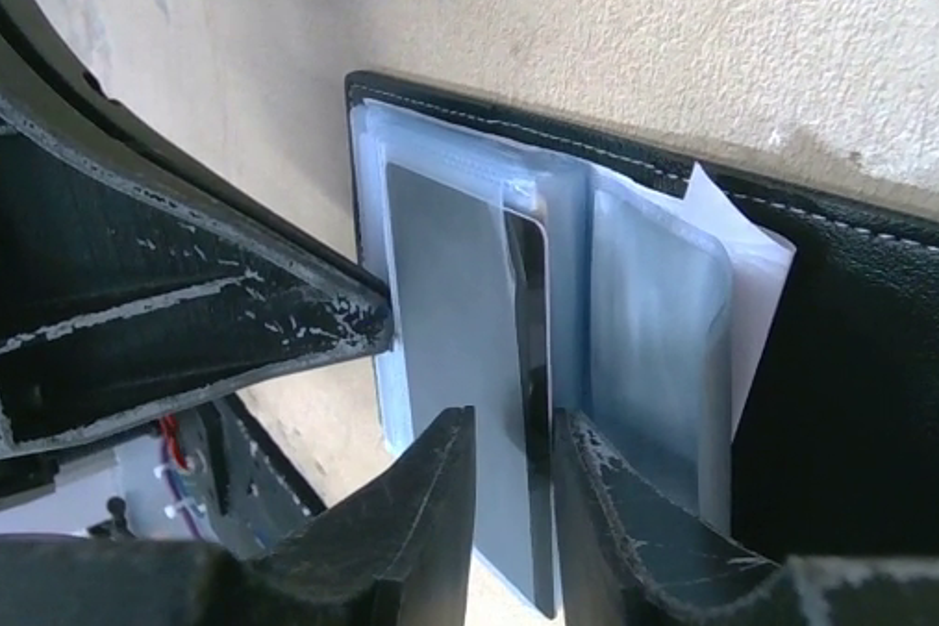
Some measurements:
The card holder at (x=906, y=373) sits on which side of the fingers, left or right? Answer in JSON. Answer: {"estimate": "right"}
